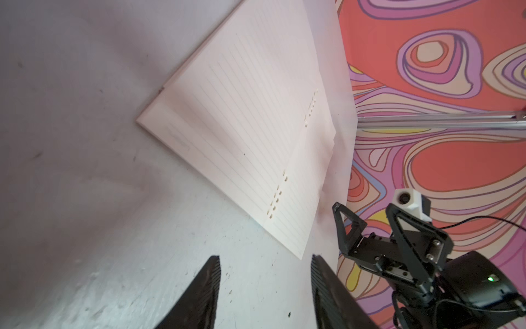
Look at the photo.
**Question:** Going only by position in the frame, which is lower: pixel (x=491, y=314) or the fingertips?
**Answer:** pixel (x=491, y=314)

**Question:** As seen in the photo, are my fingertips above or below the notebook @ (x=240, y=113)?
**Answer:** below

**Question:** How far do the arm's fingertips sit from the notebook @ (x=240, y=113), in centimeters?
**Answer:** 11.4

